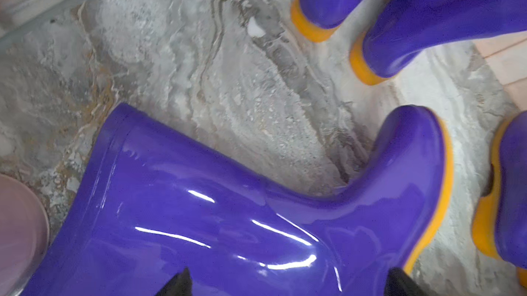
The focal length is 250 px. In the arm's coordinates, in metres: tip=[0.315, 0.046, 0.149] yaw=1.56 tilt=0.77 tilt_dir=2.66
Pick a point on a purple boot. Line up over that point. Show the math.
Purple boot: at (209, 219)
Where the gripper would land: (235, 237)
Offset right in the image ≈ -0.019 m
Offset up in the image ≈ 0.013 m
Image right, in the arm's axes = (cos(yaw), sin(yaw)) = (cos(1.56), sin(1.56)) = (0.011, 1.000)
Image up, in the arm's axes = (-sin(yaw), cos(yaw)) = (-1.000, 0.011)
Move = offset right × image right + offset up × image up = -0.019 × (0.011, 1.000) + 0.013 × (-1.000, 0.011) = (-0.013, -0.019) m
New position = tip + move = (0.315, 0.046) + (-0.013, -0.019) = (0.302, 0.027) m
Length of the move = √((-0.013)² + (-0.019)²) = 0.023 m
Lined up before moving (within 0.02 m)? 0.023 ≥ 0.02, so no
